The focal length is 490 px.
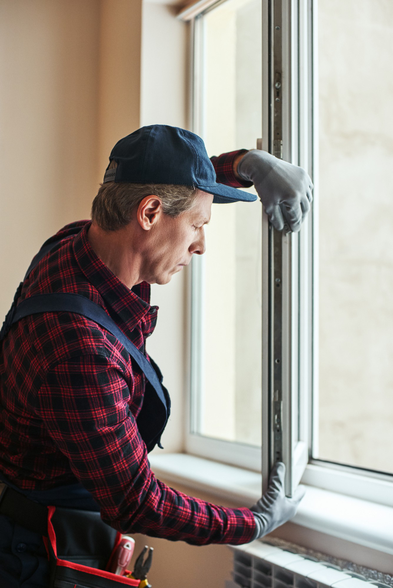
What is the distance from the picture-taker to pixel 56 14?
5.02 ft

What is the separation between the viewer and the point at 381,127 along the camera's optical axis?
129 cm

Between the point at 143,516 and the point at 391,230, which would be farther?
the point at 391,230

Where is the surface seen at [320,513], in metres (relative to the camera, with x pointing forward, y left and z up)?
(1.00, -0.25, -0.45)

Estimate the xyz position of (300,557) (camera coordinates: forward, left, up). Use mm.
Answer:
(1004, -213, -541)

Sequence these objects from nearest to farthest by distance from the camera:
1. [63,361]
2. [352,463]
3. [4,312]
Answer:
1. [63,361]
2. [352,463]
3. [4,312]

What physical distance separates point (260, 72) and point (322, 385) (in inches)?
38.1

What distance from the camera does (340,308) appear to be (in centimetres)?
139

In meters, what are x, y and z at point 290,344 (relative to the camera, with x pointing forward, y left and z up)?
(1.00, -0.19, -0.10)

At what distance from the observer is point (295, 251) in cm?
116

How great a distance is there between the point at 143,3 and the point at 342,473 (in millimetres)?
1452

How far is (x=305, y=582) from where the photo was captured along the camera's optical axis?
929 mm

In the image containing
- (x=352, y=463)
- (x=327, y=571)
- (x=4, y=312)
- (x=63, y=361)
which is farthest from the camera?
(x=4, y=312)

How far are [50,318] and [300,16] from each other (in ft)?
3.15

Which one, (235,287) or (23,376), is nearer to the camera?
(23,376)

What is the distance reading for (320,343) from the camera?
1406 millimetres

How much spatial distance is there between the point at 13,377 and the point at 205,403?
87cm

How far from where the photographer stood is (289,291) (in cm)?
100

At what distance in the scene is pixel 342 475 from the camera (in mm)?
1136

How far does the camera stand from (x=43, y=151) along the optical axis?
151 cm

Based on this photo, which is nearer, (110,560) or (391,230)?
(110,560)

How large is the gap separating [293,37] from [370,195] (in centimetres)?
48

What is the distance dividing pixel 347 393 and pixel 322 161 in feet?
2.20
